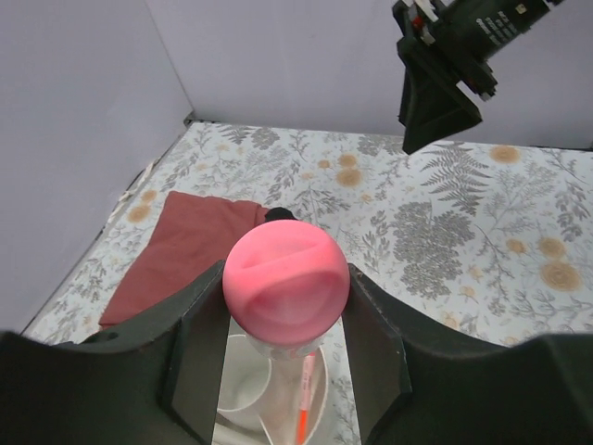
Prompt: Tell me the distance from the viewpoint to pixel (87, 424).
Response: 4.9 cm

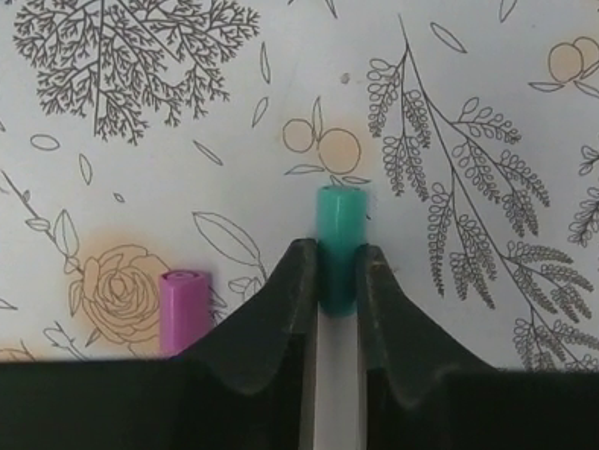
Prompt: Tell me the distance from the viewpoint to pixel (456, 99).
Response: 14.4 cm

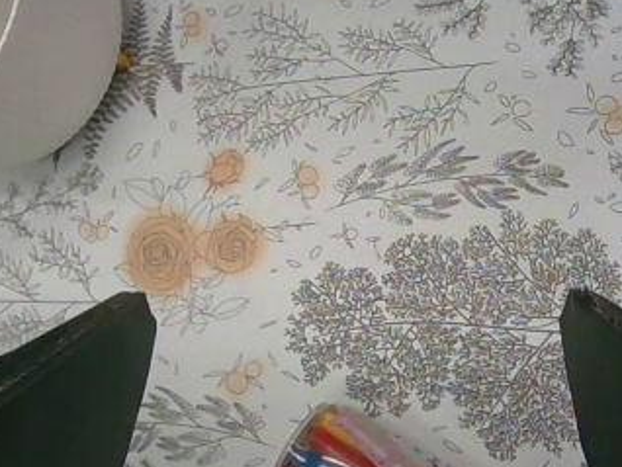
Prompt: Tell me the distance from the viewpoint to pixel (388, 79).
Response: 36.4 cm

